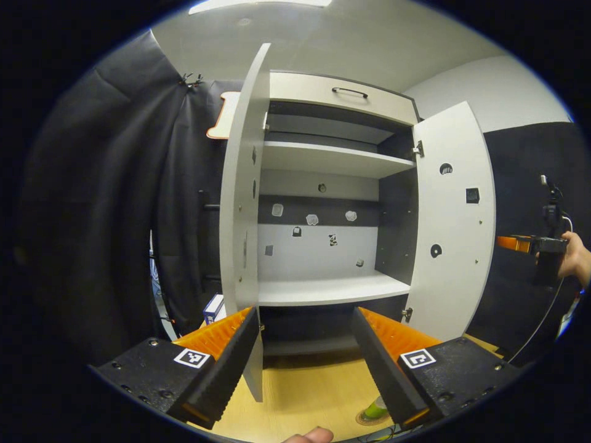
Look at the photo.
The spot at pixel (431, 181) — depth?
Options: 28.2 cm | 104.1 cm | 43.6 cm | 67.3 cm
43.6 cm
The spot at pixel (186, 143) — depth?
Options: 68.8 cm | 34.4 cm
68.8 cm
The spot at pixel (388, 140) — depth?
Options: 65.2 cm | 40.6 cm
65.2 cm
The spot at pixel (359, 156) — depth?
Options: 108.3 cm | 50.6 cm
50.6 cm
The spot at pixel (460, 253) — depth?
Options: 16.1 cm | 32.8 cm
32.8 cm
